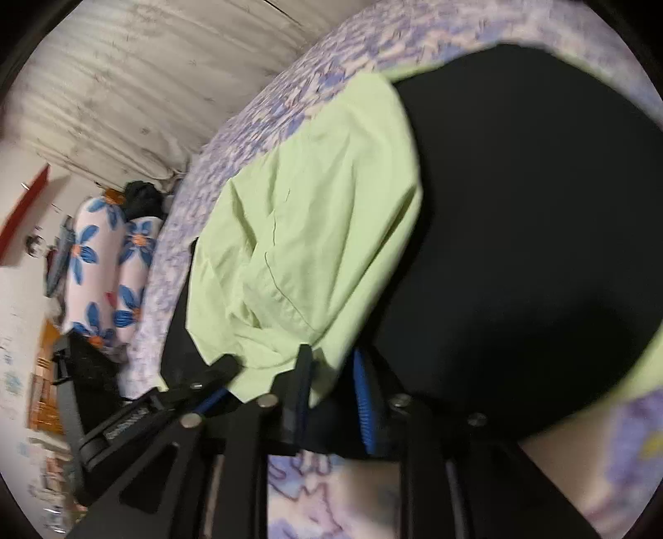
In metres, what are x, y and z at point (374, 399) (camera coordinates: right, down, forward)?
(0.014, 0.039, 0.081)

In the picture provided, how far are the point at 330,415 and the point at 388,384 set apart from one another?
0.051 meters

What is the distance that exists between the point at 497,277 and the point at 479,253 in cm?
1.5

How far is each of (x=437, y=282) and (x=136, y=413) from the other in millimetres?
170

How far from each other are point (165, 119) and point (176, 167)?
31.1cm

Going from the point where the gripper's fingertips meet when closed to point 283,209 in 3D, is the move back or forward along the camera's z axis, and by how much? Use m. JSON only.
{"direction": "forward", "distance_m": 0.030}

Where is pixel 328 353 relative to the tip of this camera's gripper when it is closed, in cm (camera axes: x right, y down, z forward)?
(-0.3, -0.2, -0.5)

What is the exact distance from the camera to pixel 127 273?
724 mm

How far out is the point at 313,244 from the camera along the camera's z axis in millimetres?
136

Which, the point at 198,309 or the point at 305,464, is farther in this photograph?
the point at 198,309

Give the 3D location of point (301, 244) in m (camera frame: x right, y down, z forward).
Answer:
(-0.017, -0.022, 0.136)

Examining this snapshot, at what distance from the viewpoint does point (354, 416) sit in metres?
0.116

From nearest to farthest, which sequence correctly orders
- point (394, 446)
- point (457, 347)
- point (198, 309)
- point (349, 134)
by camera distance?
point (394, 446) < point (457, 347) < point (349, 134) < point (198, 309)

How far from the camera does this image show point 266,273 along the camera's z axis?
141 millimetres

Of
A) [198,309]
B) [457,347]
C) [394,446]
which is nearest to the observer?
[394,446]

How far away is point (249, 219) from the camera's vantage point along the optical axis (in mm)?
221

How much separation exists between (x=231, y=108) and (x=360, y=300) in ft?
4.613

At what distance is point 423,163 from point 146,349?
0.713 meters

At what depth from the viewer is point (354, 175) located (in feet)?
0.457

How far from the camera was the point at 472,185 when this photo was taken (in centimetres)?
11.3

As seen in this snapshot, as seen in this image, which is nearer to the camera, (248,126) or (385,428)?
(385,428)

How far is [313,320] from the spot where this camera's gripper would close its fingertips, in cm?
2.2

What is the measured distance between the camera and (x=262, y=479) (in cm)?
4.8

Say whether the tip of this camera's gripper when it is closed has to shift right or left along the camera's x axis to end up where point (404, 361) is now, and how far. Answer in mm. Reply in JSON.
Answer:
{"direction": "right", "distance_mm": 32}

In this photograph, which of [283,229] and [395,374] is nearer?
[395,374]

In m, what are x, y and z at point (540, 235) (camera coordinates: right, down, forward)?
(0.091, -0.022, 0.082)

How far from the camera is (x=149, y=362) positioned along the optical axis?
0.462 meters
